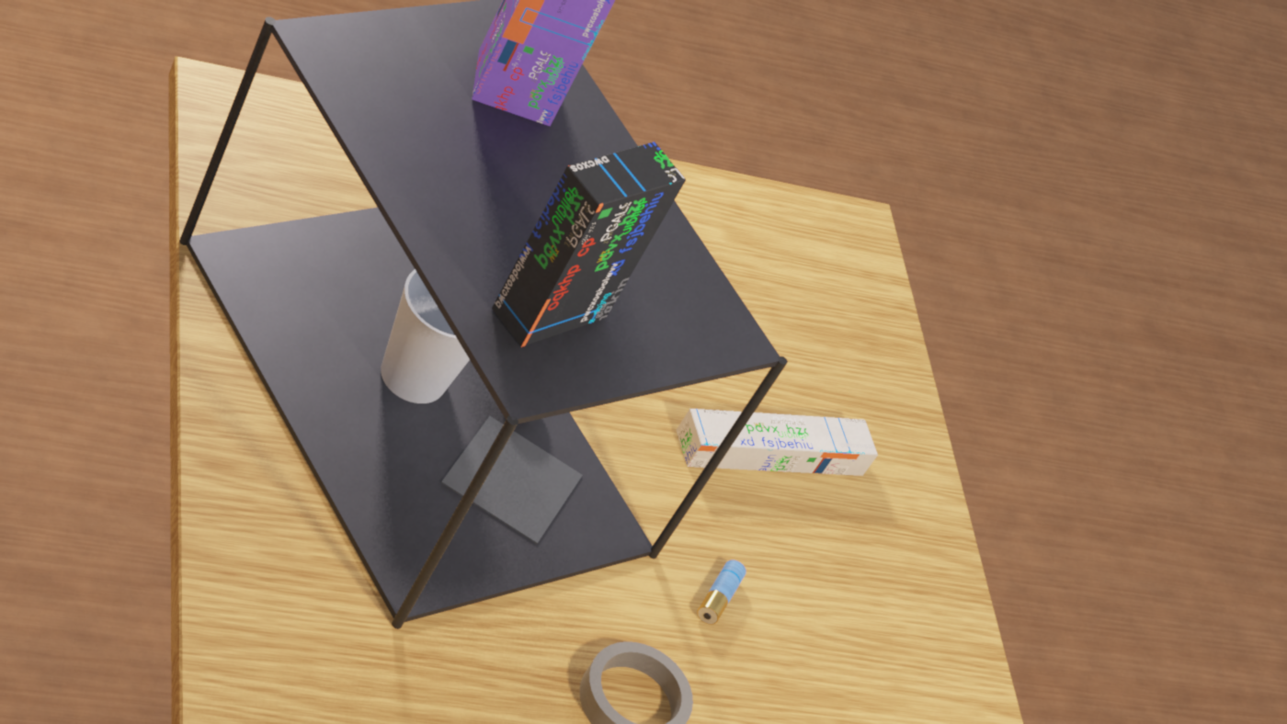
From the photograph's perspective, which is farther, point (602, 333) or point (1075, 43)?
point (1075, 43)

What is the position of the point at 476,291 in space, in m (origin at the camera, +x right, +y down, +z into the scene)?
(-0.135, -0.057, 2.030)

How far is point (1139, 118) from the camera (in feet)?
14.966

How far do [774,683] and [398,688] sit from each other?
1.202ft

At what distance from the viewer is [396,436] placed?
227.7 cm

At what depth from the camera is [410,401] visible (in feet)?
7.578

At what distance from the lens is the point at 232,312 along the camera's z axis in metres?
2.295

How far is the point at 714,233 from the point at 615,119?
0.425m

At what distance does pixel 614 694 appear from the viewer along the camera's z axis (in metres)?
2.193

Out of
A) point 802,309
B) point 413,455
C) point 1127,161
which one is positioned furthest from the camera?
point 1127,161

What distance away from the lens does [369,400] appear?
2292 millimetres

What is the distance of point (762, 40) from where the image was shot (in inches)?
167.72

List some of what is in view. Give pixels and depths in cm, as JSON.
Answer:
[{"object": "box", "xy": [587, 243], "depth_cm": 193.3}]

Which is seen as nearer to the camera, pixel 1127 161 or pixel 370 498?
pixel 370 498

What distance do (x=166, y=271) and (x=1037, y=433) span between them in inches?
53.91

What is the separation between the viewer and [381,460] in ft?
7.386

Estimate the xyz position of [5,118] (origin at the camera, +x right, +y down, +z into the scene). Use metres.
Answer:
(-0.879, -0.335, 3.453)

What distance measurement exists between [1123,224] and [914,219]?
0.445 m
